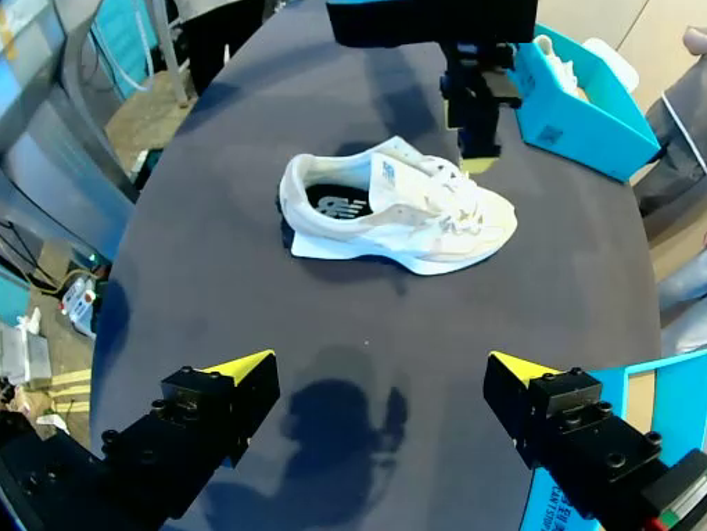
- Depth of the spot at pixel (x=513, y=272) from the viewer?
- approximately 355 millimeters
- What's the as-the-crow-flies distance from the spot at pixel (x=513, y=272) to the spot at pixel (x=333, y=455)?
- approximately 327 millimeters
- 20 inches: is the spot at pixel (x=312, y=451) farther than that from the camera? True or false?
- false
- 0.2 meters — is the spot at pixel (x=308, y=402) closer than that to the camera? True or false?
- false
